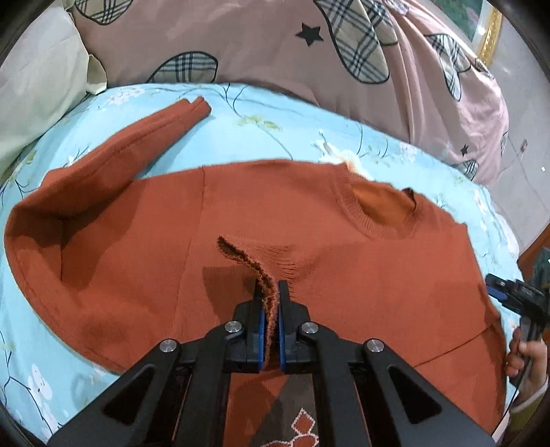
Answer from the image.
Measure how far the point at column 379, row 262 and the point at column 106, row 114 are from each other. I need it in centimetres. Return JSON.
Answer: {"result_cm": 42.3}
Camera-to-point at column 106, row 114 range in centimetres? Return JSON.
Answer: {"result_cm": 21.4}
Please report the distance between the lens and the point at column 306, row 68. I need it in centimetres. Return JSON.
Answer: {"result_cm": 29.0}
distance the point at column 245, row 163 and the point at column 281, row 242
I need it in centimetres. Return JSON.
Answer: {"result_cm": 10.0}
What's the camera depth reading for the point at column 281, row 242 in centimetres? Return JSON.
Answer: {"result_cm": 18.4}
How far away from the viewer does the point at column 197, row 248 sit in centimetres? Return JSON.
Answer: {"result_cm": 16.0}
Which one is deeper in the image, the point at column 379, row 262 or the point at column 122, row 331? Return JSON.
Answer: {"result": "point at column 379, row 262"}
